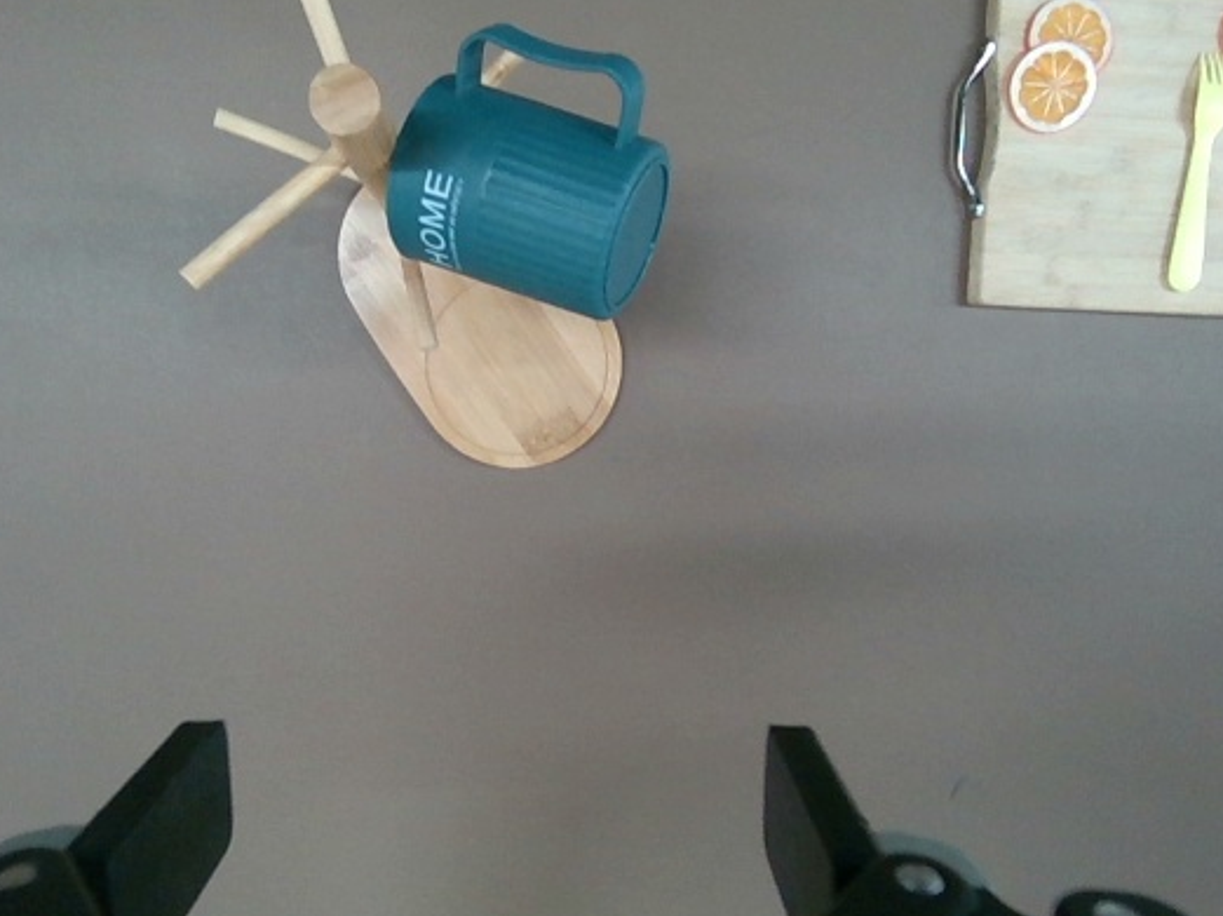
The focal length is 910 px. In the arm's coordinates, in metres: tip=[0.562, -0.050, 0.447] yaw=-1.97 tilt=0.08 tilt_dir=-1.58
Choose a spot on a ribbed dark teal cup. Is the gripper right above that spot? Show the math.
Ribbed dark teal cup: at (529, 196)
Going straight down, the gripper lands at: (487, 491)
Offset right in the image ≈ 0.019 m
Offset up in the image ≈ 0.144 m
Image right, in the arm's axes = (cos(yaw), sin(yaw)) = (cos(-1.97), sin(-1.97)) = (-0.389, -0.921)
Image up, in the arm's axes = (-sin(yaw), cos(yaw)) = (0.921, -0.389)
Move = offset right · image right + offset up · image up = 0.019 · (-0.389, -0.921) + 0.144 · (0.921, -0.389) = (0.125, -0.074) m
Target = tip + move = (0.562, -0.050) + (0.125, -0.074) = (0.687, -0.124) m
Distance to move = √(0.125² + (-0.074)²) = 0.145 m
Lined up (within 0.02 m)? 0.145 ≥ 0.02, so no
